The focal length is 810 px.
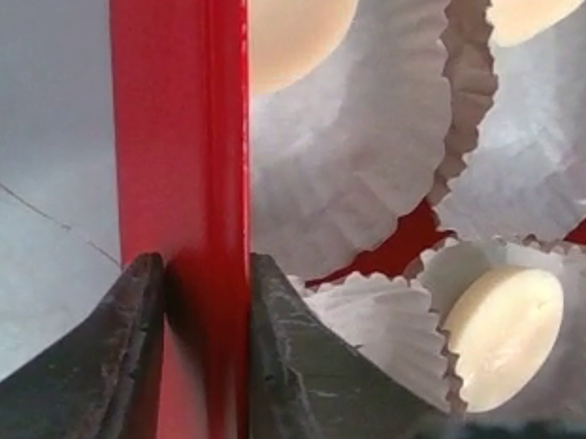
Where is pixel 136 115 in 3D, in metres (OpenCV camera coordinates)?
(-0.029, -0.019, 0.148)

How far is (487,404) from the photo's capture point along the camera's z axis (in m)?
0.21

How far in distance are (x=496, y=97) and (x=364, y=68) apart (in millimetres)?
35

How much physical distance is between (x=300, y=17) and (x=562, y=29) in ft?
0.23

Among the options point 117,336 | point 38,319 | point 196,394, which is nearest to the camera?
point 117,336

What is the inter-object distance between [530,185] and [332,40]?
2.80 inches

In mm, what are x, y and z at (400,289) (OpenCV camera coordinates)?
(24, 15, 187)

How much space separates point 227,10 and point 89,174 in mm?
72

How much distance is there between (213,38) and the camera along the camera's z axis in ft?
0.35

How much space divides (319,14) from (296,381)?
0.298 feet

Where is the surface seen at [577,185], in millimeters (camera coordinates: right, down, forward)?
(70, -9, 209)

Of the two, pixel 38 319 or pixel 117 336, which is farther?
pixel 38 319

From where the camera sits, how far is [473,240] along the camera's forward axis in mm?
200

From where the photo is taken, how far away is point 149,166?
5.58 inches

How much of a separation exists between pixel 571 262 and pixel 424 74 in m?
0.07

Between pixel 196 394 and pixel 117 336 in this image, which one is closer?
pixel 117 336

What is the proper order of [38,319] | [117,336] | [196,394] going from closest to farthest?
[117,336], [196,394], [38,319]

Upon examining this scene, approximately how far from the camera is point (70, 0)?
0.16 m

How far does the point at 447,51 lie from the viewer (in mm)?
177

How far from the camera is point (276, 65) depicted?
158 millimetres

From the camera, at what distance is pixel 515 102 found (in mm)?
195

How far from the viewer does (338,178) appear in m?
0.18
